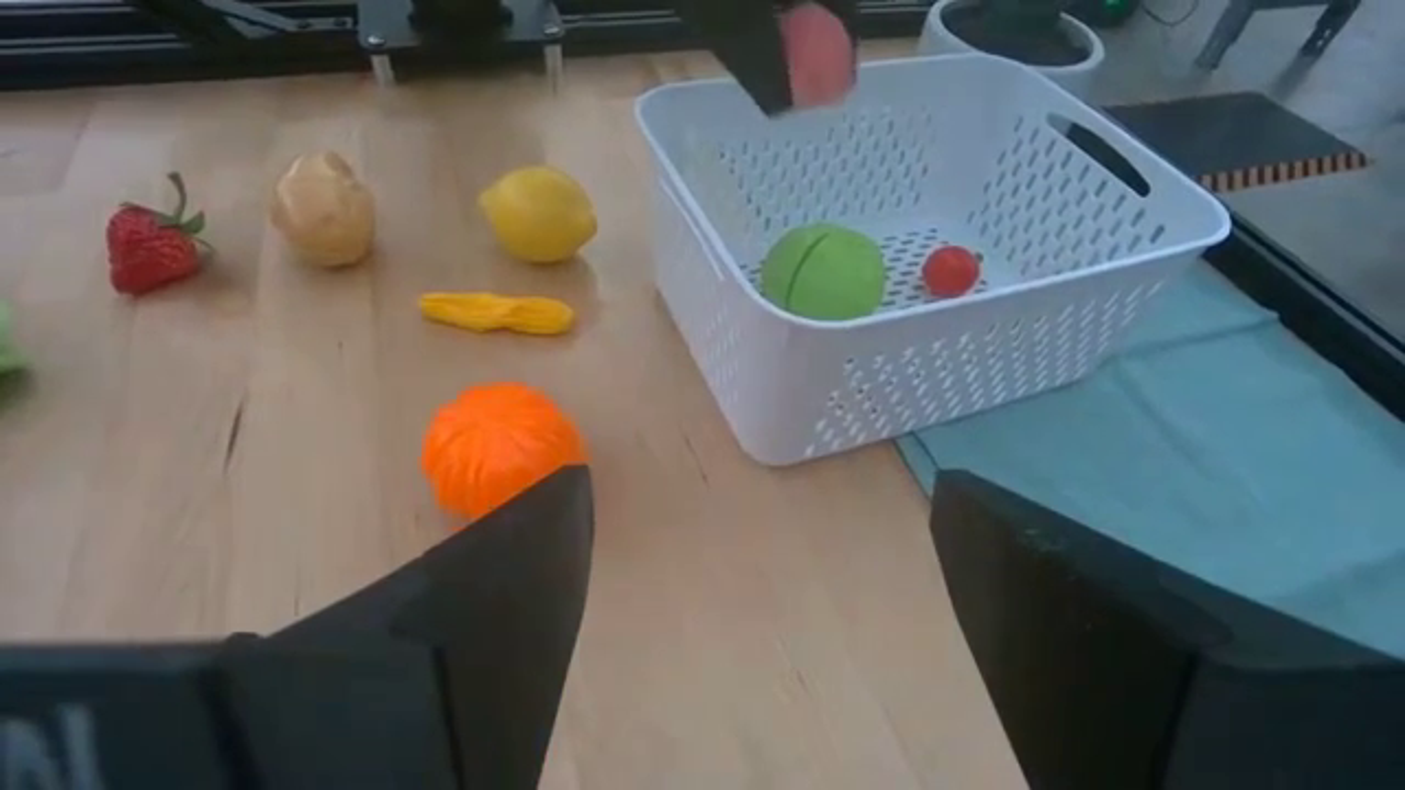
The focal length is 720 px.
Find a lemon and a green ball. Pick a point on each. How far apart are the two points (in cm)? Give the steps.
Lemon: pixel (538, 209), depth ≈ 32.0 cm
Green ball: pixel (822, 266), depth ≈ 29.6 cm
Gap across the image ≈ 12.6 cm
Depth gap = 32.0 - 29.6 = 2.4 cm
Distance = √(gap across the image² + depth gap²) = √(12.6² + 2.4²) = 12.8 cm
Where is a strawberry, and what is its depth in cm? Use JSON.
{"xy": [154, 244], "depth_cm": 29.9}
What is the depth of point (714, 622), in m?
0.234
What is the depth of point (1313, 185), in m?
2.188
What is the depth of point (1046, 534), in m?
0.082
